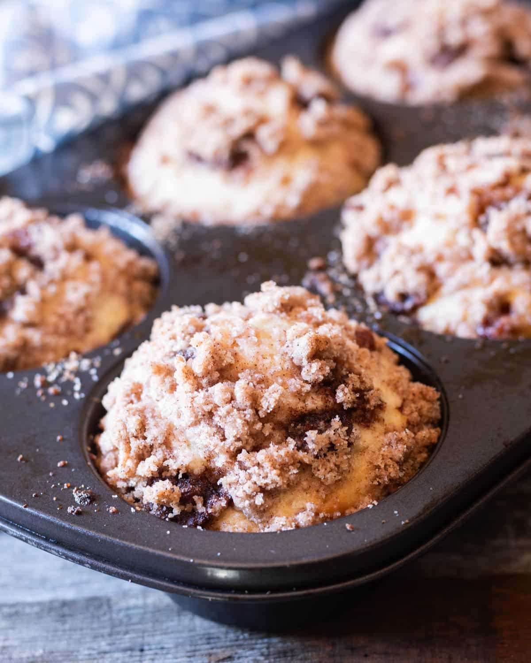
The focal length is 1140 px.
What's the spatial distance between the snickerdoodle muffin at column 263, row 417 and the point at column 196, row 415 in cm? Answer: approx. 1.3 centimeters
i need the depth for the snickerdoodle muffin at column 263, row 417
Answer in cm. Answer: approx. 22.7 centimeters
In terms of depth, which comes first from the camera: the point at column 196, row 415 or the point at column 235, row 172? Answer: the point at column 196, row 415
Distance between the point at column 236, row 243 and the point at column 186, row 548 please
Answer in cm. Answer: approx. 10.9 centimeters
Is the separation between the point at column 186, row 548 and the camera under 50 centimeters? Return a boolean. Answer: true
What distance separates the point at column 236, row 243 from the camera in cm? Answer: approx. 30.0 centimeters
